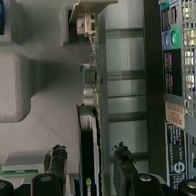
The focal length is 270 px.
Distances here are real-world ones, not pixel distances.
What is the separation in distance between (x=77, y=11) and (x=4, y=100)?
0.230 feet

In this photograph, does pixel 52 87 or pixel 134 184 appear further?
pixel 52 87

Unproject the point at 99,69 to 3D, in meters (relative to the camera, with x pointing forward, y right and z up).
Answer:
(0.173, 0.000, 0.019)

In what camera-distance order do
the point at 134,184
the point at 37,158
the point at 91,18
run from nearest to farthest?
the point at 134,184 → the point at 91,18 → the point at 37,158

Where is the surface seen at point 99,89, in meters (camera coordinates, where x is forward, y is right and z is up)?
(0.173, 0.001, 0.006)

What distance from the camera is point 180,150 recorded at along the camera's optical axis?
25.1 cm

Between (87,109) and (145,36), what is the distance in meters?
0.095

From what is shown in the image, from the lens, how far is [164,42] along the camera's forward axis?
0.763ft

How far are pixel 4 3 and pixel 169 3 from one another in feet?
0.425

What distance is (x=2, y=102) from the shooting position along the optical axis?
0.343 feet

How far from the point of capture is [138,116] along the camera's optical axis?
0.863 feet

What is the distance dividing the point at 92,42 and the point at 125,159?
84 mm

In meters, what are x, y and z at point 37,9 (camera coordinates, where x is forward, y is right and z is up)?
(0.238, -0.055, 0.081)

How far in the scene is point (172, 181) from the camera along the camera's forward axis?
0.256 m

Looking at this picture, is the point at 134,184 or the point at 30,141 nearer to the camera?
the point at 134,184

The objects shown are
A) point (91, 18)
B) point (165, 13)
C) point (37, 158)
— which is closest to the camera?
point (91, 18)

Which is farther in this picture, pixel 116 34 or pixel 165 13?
pixel 116 34

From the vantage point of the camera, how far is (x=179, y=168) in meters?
0.254

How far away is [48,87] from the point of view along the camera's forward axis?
0.248 meters

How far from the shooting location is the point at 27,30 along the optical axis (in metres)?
0.239

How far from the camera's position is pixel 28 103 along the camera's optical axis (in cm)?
11.3

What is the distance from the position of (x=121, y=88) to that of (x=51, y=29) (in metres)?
0.085

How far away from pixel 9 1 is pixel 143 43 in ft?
0.392
